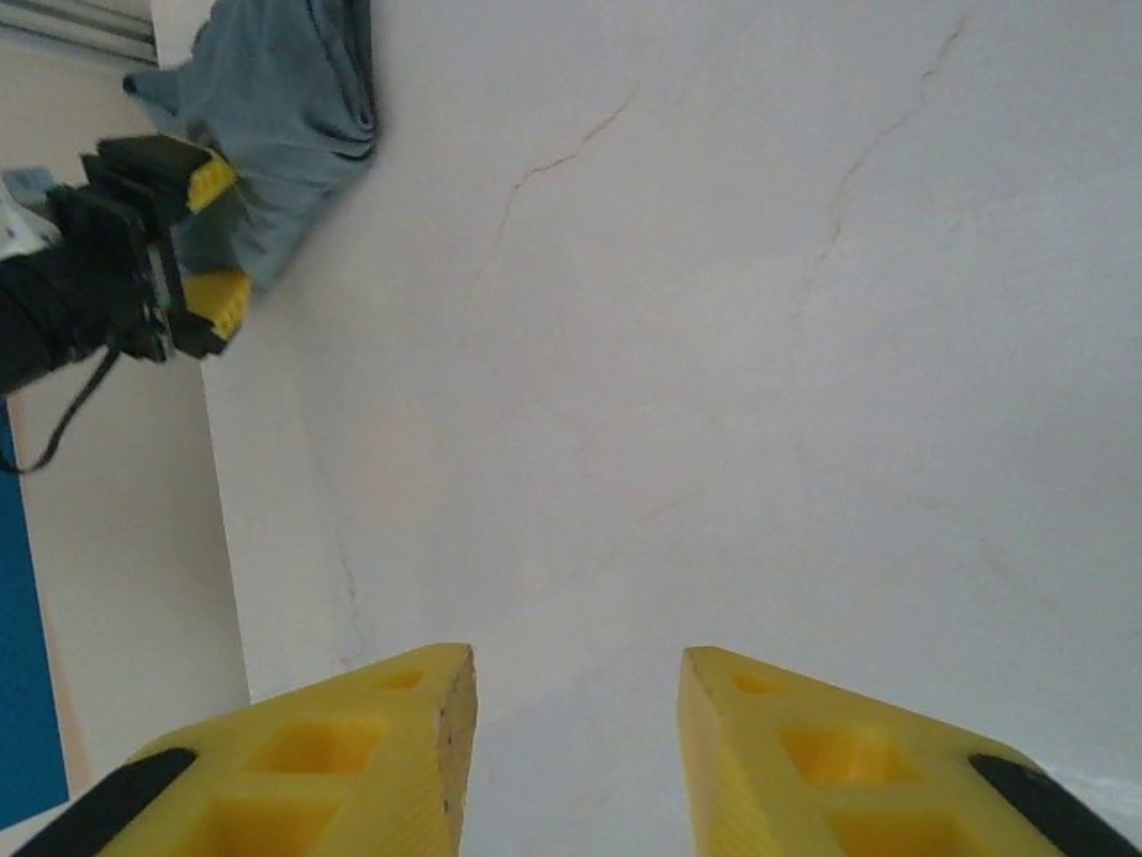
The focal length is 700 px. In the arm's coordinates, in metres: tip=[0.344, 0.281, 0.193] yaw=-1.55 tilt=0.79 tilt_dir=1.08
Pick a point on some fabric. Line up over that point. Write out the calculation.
Fabric: at (272, 90)
Going straight down, the gripper lands at: (935, 488)
Gap right in the image ≈ -0.335 m
Gap up in the image ≈ 0.187 m
Image right, in the arm's axes = (cos(yaw), sin(yaw)) = (cos(-1.55), sin(-1.55)) = (0.021, -1.000)
Image up, in the arm's axes = (-sin(yaw), cos(yaw)) = (1.000, 0.021)
Move = gap right × image right + gap up × image up = -0.335 × (0.021, -1.000) + 0.187 × (1.000, 0.021) = (0.180, 0.339) m
Goal = tip + move = (0.344, 0.281) + (0.180, 0.339) = (0.524, 0.620) m
Length of the move = √(0.180² + 0.339²) = 0.384 m
Lined up before the move (within 0.02 m)? 0.384 ≥ 0.02, so no
